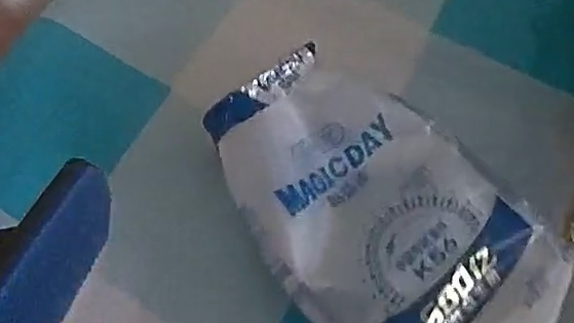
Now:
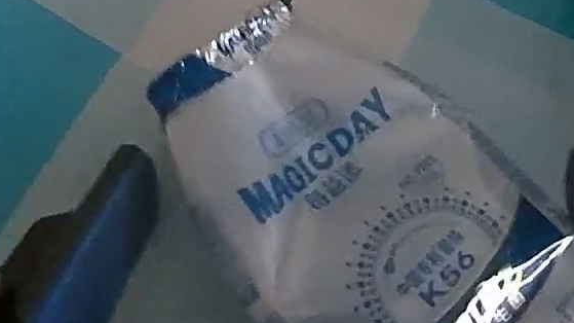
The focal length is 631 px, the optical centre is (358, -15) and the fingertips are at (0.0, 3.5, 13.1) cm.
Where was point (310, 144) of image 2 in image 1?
[330, 157]
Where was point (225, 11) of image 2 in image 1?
[260, 56]
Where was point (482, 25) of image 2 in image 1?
[466, 67]
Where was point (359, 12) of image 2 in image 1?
[367, 55]
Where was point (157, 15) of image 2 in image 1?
[197, 57]
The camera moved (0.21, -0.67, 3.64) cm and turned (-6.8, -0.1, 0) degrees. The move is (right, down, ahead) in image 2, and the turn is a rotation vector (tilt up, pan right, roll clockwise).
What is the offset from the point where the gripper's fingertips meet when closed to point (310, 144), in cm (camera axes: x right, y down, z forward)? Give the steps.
Match in image 1: (330, 157)
Lens distortion: small
With the camera's turn undone = (330, 157) rotated by (6.8, 0.1, 0) degrees = (332, 79)
Shift in y = 79 - 144 = -65 px
Pixels from centre = 79 - (-15) = 94 px
Depth = (focal length · move down - pixels from centre · move ahead) / shift = (631 · (-0.67) - 94 · 3.64) / (-65) = (-422.77 - 342.16) / (-65) = -764.93 / (-65) = 11.8 cm
Right of the camera = (x - centre x) · depth / focal length = (310 - 358) · 11.8 / 631 = -0.9 cm
Down from the camera = (y - centre y) · depth / focal length = (144 - (-15)) · 11.8 / 631 = 3.0 cm
Offset = (right, down, depth) - fingertips = (-0.9, 3.0, 11.8) - (0.0, 3.5, 13.1) = (-0.9, -0.5, -1.3) cm
If I closed now, would that point be between the fingertips? yes
